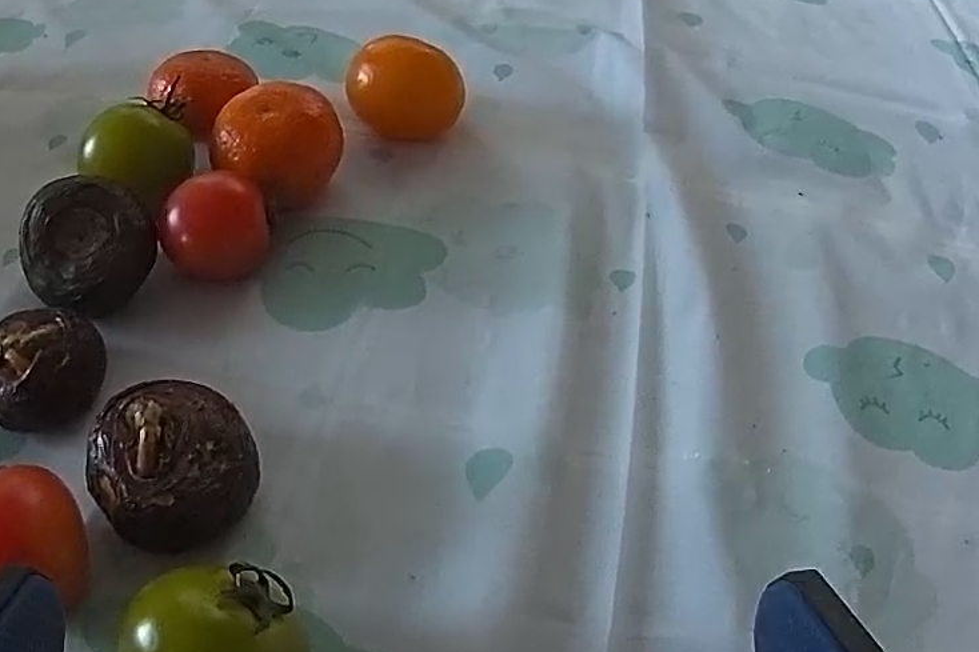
**Question:** Sweeping sideways from the photo's centre, which direction gets you to the small red tomato at (x=214, y=228) before you hit the edge, left or right?
**Answer:** left

**Question:** If y counts upward from the bottom of the image, does max(y of the small red tomato at (x=214, y=228), y of the dark brown fruit at (x=170, y=463)) equal the y of the small red tomato at (x=214, y=228)?
**Answer:** yes

